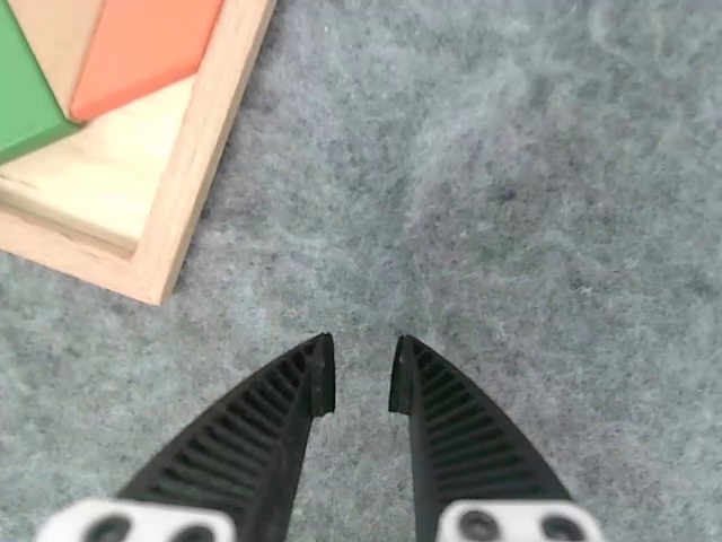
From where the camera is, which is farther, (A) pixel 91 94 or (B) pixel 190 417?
(B) pixel 190 417

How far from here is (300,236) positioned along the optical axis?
0.14m

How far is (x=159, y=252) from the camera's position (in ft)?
0.43

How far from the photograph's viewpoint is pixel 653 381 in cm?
15.2

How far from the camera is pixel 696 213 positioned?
0.14 meters

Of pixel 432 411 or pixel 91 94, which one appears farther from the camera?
pixel 91 94

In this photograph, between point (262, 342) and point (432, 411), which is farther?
point (262, 342)

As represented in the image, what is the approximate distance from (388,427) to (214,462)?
0.07m

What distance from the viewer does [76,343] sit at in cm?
14.4

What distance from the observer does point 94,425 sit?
146 mm

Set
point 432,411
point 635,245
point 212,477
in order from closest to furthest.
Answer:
1. point 212,477
2. point 432,411
3. point 635,245

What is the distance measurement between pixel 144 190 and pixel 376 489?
10.7cm

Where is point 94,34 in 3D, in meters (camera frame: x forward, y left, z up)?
(0.125, 0.064, 0.056)

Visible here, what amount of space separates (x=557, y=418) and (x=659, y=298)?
0.04 meters

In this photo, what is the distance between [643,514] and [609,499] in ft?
0.04

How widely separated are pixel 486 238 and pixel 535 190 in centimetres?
1.9

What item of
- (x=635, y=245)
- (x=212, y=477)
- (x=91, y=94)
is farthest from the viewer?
(x=635, y=245)

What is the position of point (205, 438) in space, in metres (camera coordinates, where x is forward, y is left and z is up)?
(0.092, 0.027, -0.031)

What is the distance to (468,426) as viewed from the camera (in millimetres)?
99

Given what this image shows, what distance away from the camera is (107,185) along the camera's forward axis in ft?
0.44

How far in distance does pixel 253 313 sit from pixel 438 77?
8.2 centimetres

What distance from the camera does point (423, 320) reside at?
0.480ft

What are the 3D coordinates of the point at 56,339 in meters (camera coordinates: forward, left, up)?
(0.144, 0.084, -0.021)
